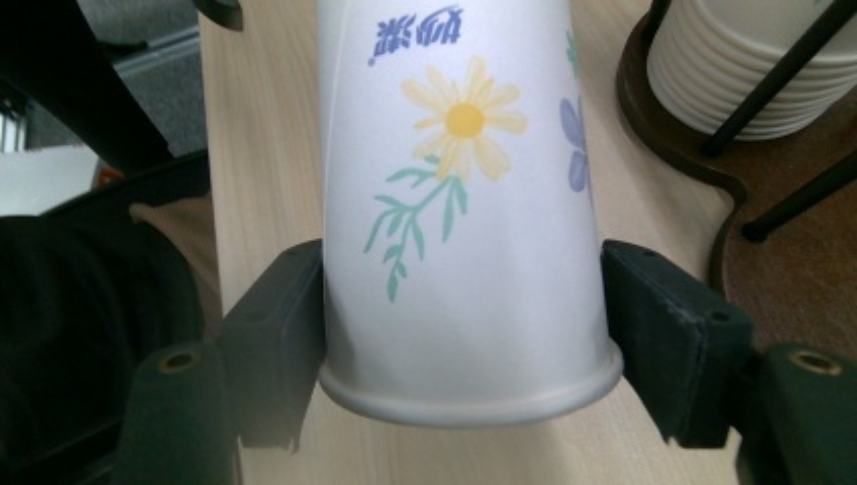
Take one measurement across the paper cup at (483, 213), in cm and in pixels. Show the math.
Physical size ≈ 4.2 cm
Edges: (326, 213), (593, 213)
Size in the image = 593 - 326 = 267 px
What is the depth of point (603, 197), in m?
0.189
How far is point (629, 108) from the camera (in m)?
0.194
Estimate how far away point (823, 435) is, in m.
0.049
